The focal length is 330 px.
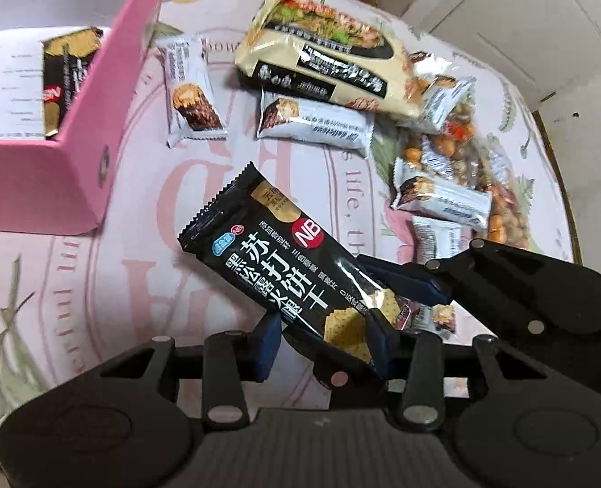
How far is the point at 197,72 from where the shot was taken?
219 mm

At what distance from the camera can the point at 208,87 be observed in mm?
223

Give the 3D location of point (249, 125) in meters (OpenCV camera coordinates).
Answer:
(-0.041, -0.094, 0.251)

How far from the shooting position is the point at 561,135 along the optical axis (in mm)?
1253

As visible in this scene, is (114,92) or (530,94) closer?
(114,92)

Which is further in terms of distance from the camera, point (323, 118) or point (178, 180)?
point (323, 118)

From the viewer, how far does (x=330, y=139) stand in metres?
0.26

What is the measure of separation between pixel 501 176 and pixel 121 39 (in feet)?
1.28

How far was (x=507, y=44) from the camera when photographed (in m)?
1.04

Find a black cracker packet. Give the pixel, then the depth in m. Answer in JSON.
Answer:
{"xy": [272, 259], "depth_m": 0.158}

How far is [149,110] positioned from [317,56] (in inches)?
5.39

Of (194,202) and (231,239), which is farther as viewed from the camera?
(194,202)

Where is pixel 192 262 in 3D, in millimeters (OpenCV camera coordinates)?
(-69, 12, 205)

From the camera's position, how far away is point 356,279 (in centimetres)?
16.5

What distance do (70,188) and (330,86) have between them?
0.660ft

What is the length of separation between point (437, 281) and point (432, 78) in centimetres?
28.5

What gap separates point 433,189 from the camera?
10.26 inches

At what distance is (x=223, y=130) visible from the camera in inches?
9.27
